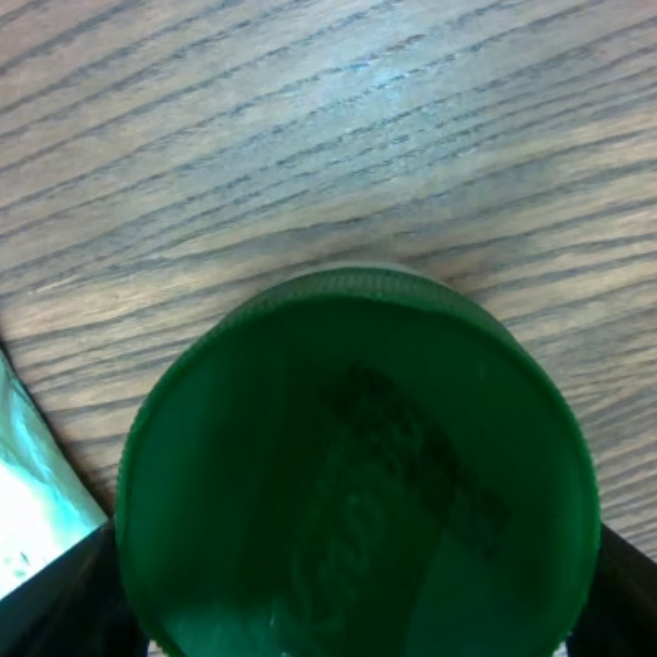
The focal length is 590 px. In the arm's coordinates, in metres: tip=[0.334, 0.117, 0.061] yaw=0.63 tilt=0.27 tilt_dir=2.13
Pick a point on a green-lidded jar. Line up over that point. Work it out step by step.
Green-lidded jar: at (356, 508)
Where the gripper would land: (363, 543)
Error right in the image ≈ -0.002 m
Error up in the image ≈ 0.015 m
Image right, in the arm's axes = (cos(yaw), sin(yaw)) = (cos(0.63), sin(0.63)) = (0.808, 0.589)
Image up, in the arm's axes = (-sin(yaw), cos(yaw)) = (-0.589, 0.808)
Move = error right × image right + error up × image up = -0.002 × (0.808, 0.589) + 0.015 × (-0.589, 0.808) = (-0.010, 0.011) m
Target = tip + move = (0.334, 0.117) + (-0.010, 0.011) = (0.324, 0.128) m
Distance to move = √((-0.010)² + 0.011²) = 0.015 m
Lined up before the move (within 0.02 m)? 0.015 < 0.02, so yes
